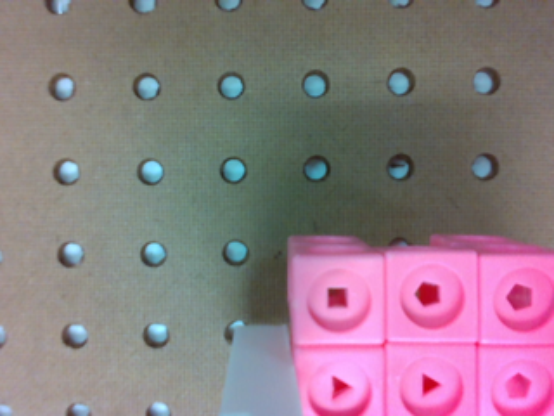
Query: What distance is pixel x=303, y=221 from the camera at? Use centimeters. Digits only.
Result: 16.2
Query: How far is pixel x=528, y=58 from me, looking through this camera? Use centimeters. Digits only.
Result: 15.8
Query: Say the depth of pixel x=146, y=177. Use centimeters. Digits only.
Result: 16.4
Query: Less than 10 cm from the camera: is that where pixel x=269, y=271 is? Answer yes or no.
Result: No
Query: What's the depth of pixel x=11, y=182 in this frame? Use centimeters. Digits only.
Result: 16.3
